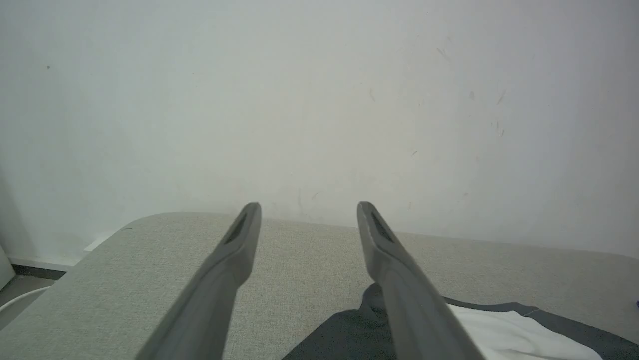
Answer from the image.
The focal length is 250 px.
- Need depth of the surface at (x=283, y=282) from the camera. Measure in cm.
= 29.6
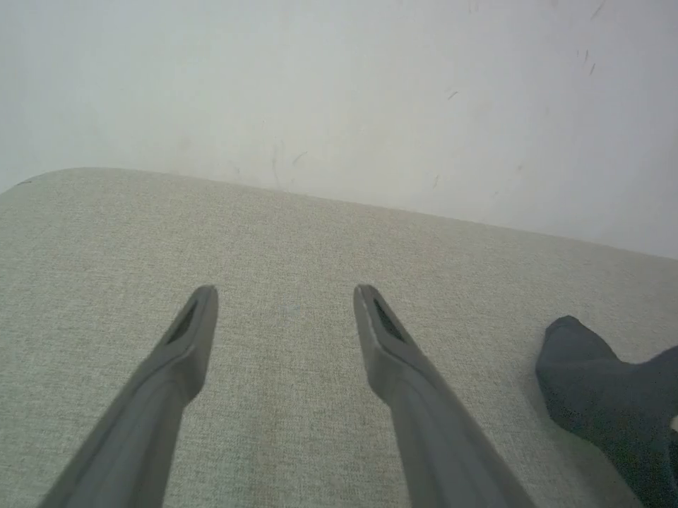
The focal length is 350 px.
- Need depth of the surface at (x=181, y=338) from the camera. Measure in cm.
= 7.8
